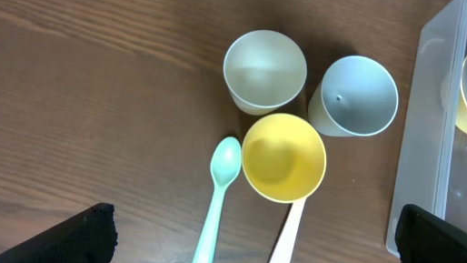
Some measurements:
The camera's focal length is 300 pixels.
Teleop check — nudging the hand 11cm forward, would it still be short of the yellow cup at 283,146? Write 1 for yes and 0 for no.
1

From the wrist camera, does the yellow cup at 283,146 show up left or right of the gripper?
right

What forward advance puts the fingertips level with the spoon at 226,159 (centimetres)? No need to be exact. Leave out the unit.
20

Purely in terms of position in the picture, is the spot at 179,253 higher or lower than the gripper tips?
lower

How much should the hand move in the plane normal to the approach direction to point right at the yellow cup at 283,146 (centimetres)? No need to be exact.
4 to the right; 11 down

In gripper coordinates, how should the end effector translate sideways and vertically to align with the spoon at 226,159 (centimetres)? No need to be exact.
3 to the left; 12 down

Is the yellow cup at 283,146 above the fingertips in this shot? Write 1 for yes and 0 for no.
1

